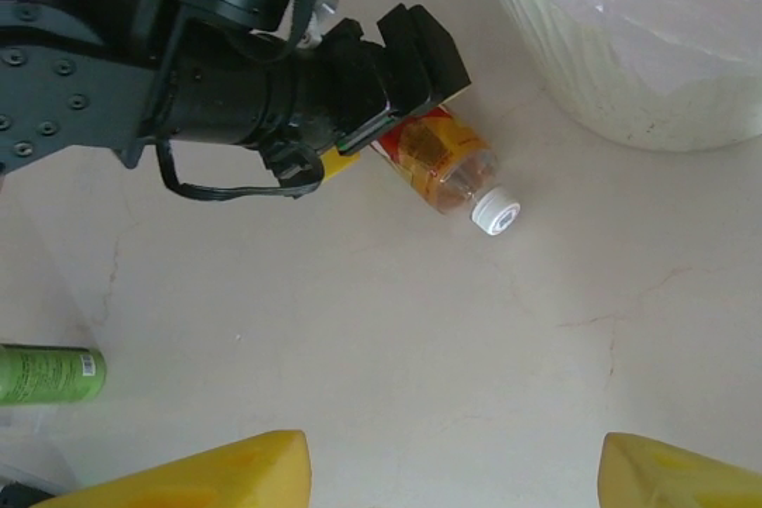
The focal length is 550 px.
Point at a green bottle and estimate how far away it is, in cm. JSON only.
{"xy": [38, 375], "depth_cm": 44.4}
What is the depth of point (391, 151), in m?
0.383
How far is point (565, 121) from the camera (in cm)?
39.8
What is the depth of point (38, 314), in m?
0.547
